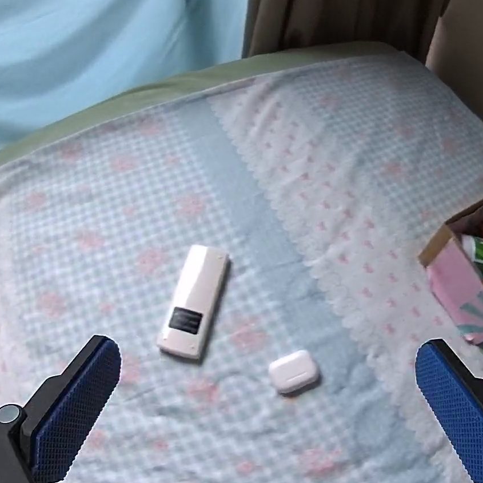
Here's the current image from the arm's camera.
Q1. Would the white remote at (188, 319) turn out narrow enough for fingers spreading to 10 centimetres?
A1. yes

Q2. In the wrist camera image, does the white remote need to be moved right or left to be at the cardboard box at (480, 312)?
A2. right

